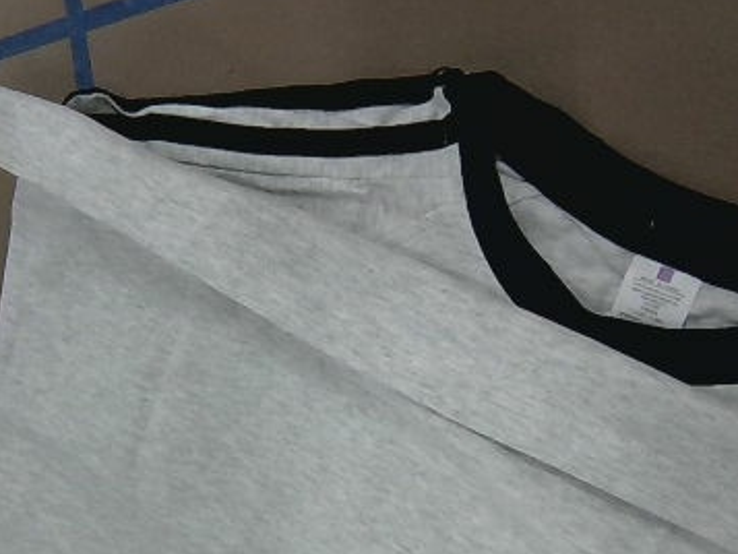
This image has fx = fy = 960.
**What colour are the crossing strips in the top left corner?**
Blue

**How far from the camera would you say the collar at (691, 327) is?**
0.345 m, roughly.

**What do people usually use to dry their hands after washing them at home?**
A towel

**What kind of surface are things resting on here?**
They are on a plain brown surface.

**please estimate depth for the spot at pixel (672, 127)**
Looks like 0.350 m.

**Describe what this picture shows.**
A light grey garment with black trim and a white label inside the neck lies partly folded on a brown surface, with blue strips crossing at the top left.

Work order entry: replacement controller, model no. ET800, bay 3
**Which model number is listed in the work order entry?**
The model number listed is ET800.

